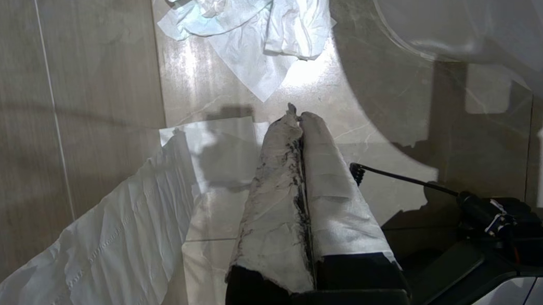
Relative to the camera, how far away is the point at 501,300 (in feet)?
1.161

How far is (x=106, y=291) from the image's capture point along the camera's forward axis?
185mm

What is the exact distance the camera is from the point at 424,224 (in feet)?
2.043

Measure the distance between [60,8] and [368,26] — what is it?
441mm

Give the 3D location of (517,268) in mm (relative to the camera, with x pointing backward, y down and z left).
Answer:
(-355, 122, -258)

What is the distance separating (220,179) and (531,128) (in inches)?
21.79

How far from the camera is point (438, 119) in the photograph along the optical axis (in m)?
0.580

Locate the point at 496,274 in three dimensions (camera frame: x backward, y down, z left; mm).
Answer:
(-355, 128, -236)

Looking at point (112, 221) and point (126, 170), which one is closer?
point (112, 221)

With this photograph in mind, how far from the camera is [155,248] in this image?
27.2 centimetres

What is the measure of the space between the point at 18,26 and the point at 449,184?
2.111 feet

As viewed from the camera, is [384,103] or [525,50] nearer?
[525,50]

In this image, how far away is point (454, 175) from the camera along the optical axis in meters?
0.601

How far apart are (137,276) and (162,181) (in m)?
0.115

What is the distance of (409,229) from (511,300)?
0.891ft

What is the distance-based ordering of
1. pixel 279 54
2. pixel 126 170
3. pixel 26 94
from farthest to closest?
1. pixel 279 54
2. pixel 126 170
3. pixel 26 94

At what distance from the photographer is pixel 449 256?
1.382 feet

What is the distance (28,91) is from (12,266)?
132mm

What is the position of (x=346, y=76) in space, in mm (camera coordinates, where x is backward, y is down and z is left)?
(-567, -128, -126)

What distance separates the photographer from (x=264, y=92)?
57.5cm

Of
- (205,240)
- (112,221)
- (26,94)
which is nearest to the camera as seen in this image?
(112,221)

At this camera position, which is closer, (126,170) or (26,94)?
(26,94)

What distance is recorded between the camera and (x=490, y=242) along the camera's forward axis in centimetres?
41.4
